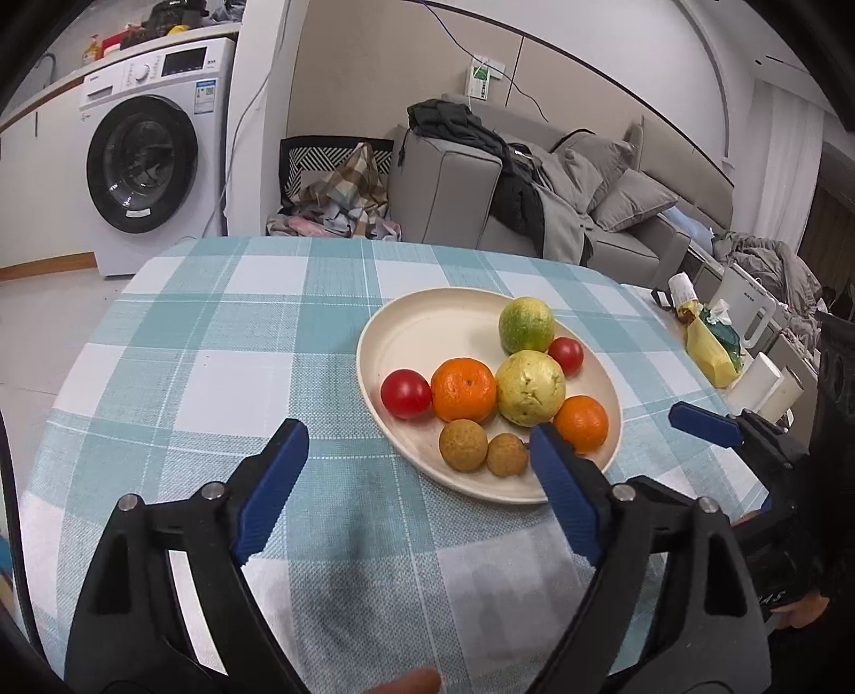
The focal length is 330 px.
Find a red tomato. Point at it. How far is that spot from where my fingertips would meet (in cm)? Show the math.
Where the fingertips would meet: pixel (417, 419), depth ≈ 13.1 cm
Red tomato: pixel (405, 391), depth ≈ 18.5 cm
Forward = object depth - fingertip depth = 18.5 - 13.1 = 5.4 cm
Right of the fingertips ≈ -0.7 cm
Down from the fingertips ≈ -0.2 cm
Distance = √(forward² + right² + down²) = √(5.4² + (-0.7)² + (-0.2)²) = 5.4 cm
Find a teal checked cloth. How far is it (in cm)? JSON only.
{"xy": [381, 574], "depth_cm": 12.6}
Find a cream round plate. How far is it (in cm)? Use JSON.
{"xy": [426, 329], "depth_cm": 26.7}
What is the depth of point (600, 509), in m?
0.063
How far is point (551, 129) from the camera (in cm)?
134.6
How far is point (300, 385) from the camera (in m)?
0.207
